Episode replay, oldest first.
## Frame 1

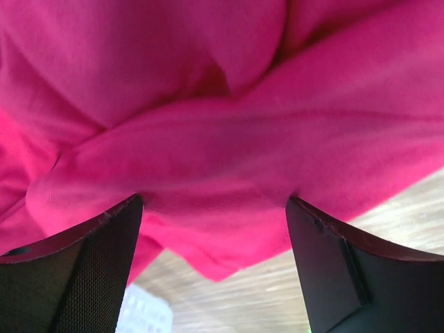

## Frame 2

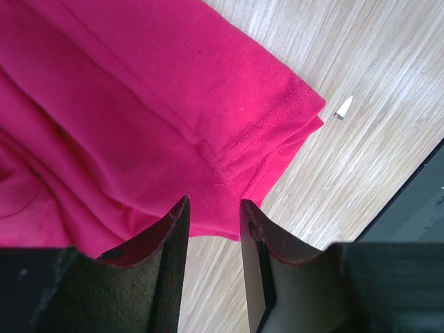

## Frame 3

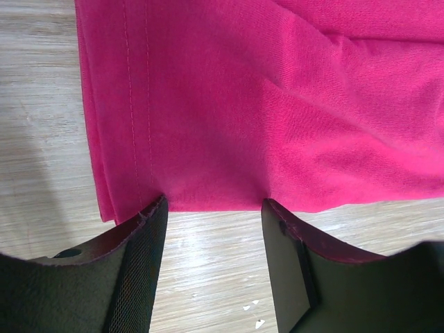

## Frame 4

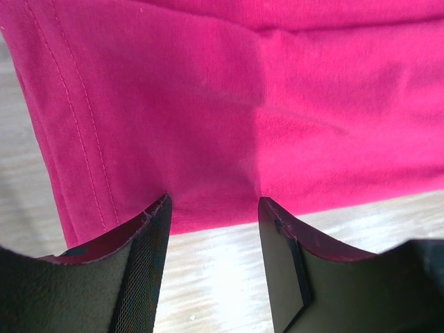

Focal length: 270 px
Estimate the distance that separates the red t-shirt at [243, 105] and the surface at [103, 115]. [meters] 0.067
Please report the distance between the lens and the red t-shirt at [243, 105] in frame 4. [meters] 0.136
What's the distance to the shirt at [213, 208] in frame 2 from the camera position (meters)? 0.193
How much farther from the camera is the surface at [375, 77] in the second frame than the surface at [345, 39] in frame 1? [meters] 0.083
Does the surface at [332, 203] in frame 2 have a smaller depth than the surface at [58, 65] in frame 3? No.
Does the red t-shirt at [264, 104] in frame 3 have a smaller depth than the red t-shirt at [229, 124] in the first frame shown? No.
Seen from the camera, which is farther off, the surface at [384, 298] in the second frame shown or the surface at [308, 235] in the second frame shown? surface at [308, 235] in the second frame shown
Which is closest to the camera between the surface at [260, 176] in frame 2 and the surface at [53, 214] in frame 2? surface at [53, 214] in frame 2
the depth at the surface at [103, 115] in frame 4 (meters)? 0.126
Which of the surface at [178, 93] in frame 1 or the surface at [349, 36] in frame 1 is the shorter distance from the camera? surface at [349, 36] in frame 1
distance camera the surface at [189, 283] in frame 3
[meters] 0.202
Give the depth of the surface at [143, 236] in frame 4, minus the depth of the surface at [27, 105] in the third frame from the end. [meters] -0.049
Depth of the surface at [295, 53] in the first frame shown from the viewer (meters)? 0.093
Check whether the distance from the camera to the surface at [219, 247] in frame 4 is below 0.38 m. Yes.
